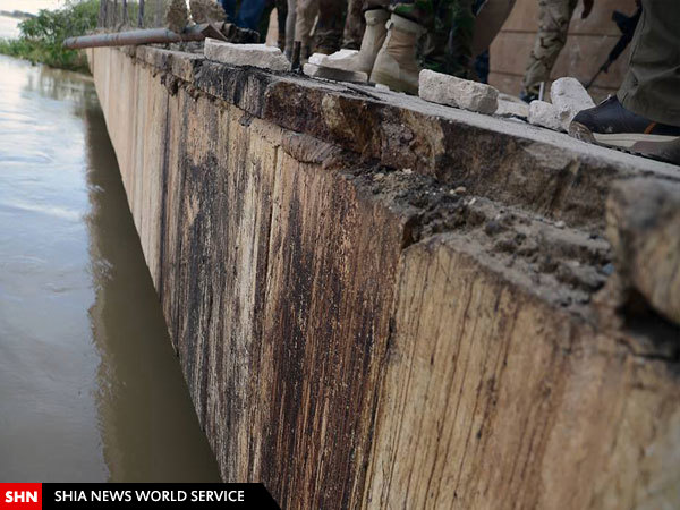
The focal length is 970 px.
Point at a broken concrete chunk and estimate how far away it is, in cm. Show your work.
Location: (246, 54)
Endpoints: (205, 48), (289, 62)
Apparent span = √((289 − 205)² + (62 − 48)²) = 85 px
True span ≈ 24.7 cm
Depth = focal length × true span / apparent span = 970 × 24.7 / 85 = 281.9 cm
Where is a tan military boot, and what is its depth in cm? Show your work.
Location: (399, 57)
Endpoints: (394, 90), (402, 17)
Apparent span = √((402 − 394)² + (90 − 17)²) = 73 px
True span ≈ 26.0 cm
Depth = focal length × true span / apparent span = 970 × 26.0 / 73 = 345.5 cm
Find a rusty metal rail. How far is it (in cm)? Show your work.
Location: (145, 36)
Endpoints: (64, 43), (221, 32)
Apparent span = √((221 − 64)² + (43 − 32)²) = 157 px
True span ≈ 72.7 cm
Depth = focal length × true span / apparent span = 970 × 72.7 / 157 = 449.2 cm
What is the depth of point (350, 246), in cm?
204.5
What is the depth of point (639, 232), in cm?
155.9
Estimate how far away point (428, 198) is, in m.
1.927
